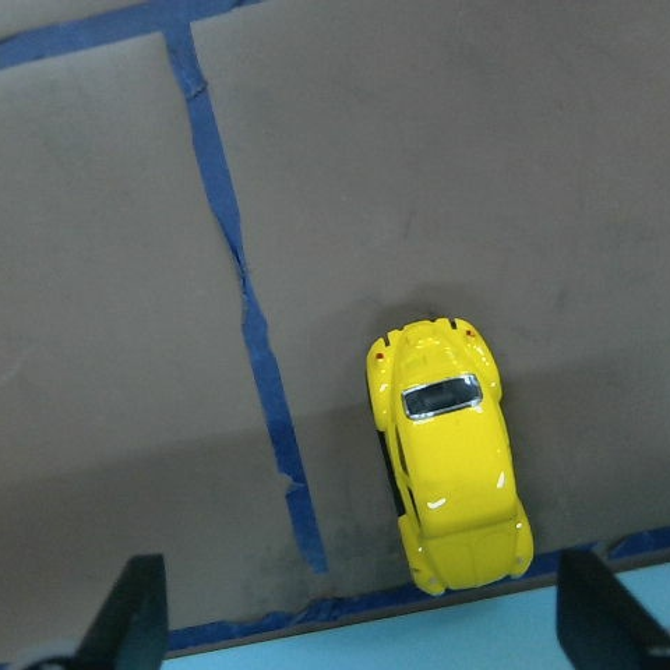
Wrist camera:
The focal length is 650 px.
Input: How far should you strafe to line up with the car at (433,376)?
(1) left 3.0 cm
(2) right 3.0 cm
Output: 2
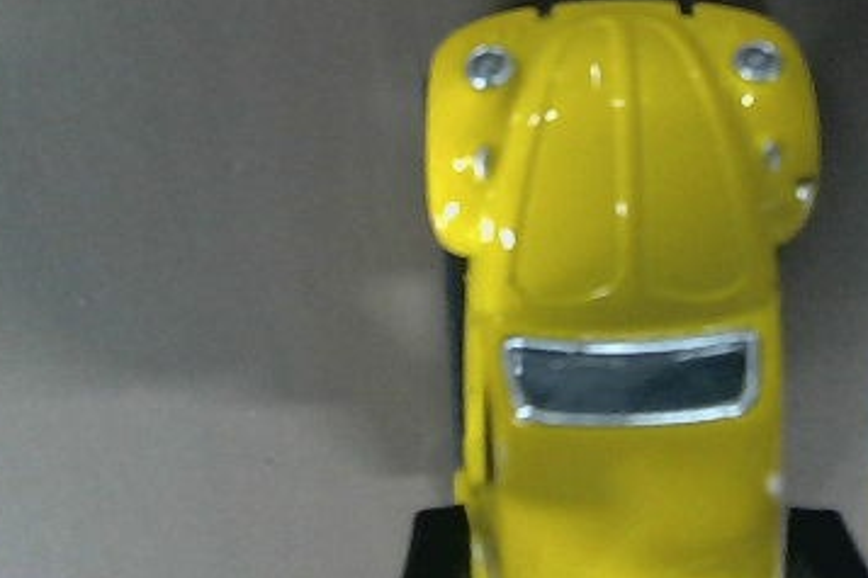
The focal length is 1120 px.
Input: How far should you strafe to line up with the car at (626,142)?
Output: left 0.4 cm
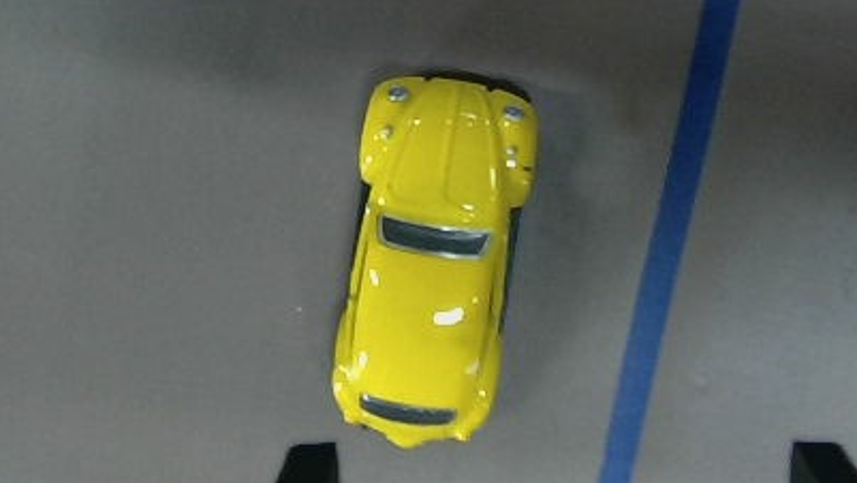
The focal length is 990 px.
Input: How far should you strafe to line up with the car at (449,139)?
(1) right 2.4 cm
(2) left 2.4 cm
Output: 2
